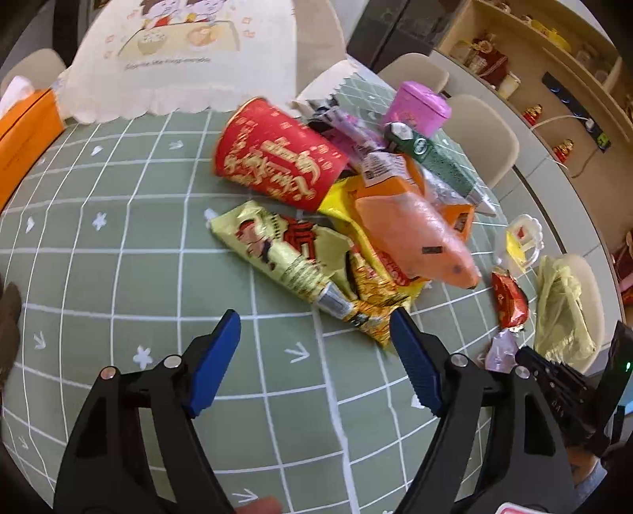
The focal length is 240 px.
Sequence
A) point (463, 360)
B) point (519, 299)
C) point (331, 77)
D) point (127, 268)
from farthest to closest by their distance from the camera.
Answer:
point (331, 77), point (519, 299), point (127, 268), point (463, 360)

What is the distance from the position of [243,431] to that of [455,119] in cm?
108.3

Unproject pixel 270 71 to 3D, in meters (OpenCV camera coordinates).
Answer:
(-0.056, -0.233, 0.246)

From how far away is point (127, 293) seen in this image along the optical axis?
12.4cm

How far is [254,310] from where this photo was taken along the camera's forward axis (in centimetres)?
15.0

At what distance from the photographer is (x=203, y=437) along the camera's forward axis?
0.099 metres

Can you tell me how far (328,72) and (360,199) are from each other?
36.5 cm

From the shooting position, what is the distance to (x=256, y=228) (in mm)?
152

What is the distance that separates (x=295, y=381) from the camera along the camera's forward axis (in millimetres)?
135

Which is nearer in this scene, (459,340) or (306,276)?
(306,276)

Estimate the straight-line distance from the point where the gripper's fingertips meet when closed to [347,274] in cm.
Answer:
3.9

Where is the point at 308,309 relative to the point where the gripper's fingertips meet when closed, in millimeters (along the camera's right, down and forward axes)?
(-3, 4, 31)

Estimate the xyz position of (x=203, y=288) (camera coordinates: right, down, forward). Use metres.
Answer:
(-0.071, 0.024, 0.145)

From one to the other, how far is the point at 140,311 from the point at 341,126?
0.228m

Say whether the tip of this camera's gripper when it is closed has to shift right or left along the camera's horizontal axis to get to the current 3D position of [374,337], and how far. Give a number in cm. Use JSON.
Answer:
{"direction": "right", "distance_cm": 4.1}

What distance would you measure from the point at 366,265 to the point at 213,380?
0.119 meters

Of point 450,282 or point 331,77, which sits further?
point 331,77

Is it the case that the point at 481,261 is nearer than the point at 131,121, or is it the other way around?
the point at 131,121

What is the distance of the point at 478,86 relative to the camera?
73.1 centimetres

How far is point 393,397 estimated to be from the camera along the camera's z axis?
148mm

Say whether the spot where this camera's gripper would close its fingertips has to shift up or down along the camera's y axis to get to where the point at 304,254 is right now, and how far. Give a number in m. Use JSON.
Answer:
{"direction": "up", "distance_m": 0.034}

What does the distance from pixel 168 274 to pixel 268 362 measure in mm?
87

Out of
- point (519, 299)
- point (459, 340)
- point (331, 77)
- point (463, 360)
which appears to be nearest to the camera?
point (463, 360)

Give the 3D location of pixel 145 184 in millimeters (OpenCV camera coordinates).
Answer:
(-142, -57, 164)

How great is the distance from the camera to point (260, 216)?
160 mm

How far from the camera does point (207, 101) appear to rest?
0.231 metres

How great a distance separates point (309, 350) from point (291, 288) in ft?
0.139
